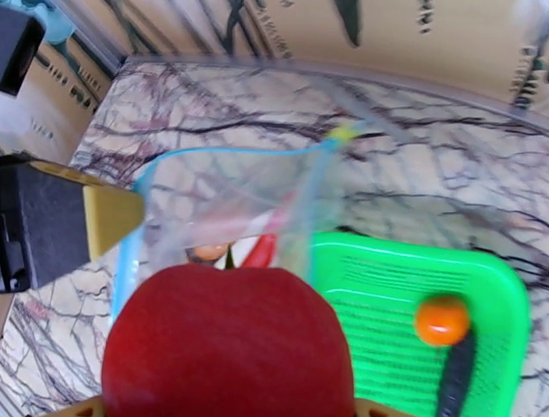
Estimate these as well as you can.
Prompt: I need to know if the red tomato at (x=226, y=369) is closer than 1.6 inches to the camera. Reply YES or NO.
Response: NO.

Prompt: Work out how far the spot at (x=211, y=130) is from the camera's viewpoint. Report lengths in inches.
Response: 19.8 inches.

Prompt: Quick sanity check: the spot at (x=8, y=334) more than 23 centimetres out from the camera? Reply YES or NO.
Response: YES.

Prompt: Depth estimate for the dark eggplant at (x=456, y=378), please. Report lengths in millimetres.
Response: 312 millimetres.

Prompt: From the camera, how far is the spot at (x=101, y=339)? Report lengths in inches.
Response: 18.8 inches.

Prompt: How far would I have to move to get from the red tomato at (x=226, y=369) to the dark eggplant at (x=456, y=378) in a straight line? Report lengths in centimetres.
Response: 34.8 centimetres.

